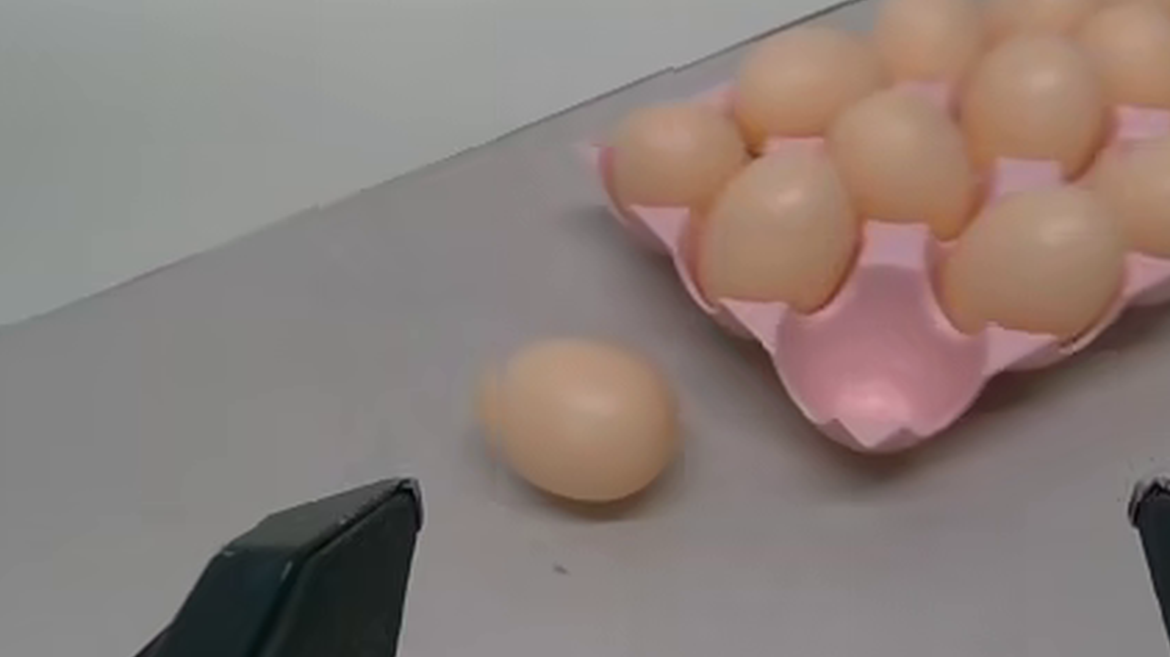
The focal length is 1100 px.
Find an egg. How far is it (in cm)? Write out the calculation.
Location: (578, 414)
Opposite edges: (481, 419), (677, 419)
Apparent size = 677 − 481 = 196 px
True size ≈ 4.5 cm
Depth = focal length × true size / apparent size = 1100 × 4.5 / 196 = 25.3 cm
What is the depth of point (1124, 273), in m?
0.268
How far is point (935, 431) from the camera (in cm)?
25.5
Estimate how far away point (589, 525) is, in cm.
24.8
